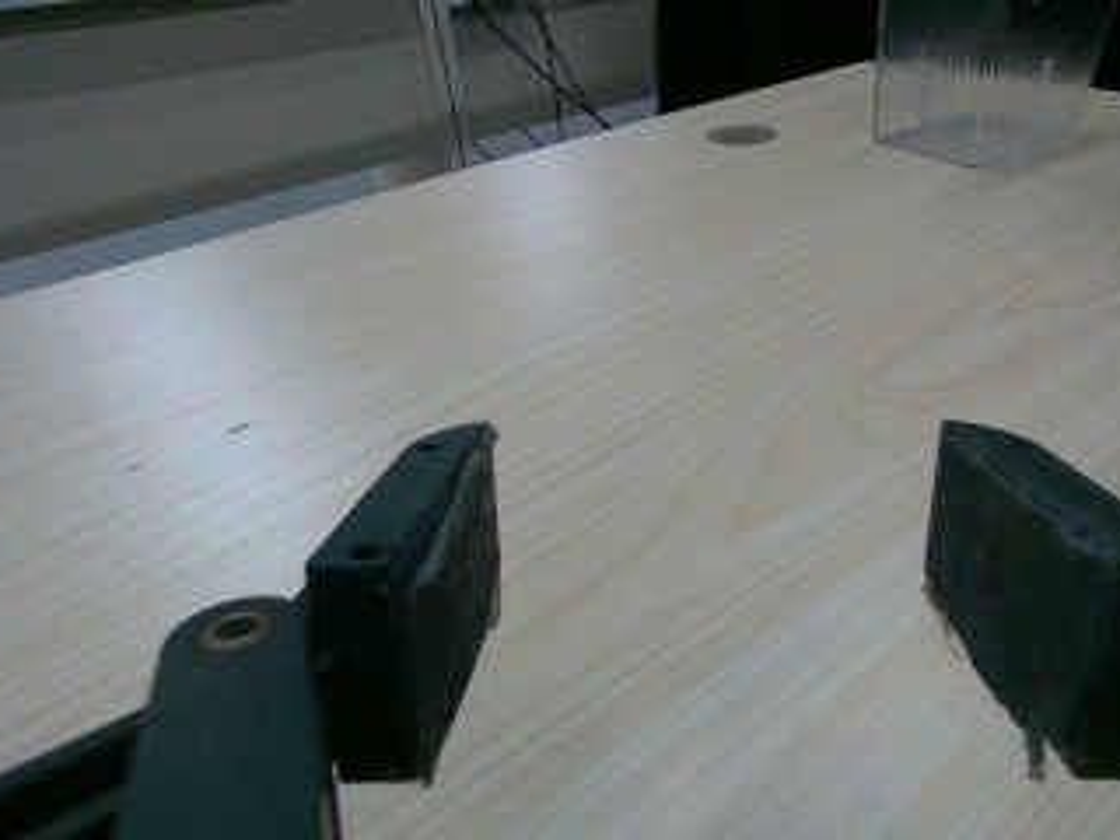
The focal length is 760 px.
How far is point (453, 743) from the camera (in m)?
0.162
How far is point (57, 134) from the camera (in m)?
1.100
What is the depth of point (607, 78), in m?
1.650
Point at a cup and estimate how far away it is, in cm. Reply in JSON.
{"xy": [988, 78], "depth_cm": 40.0}
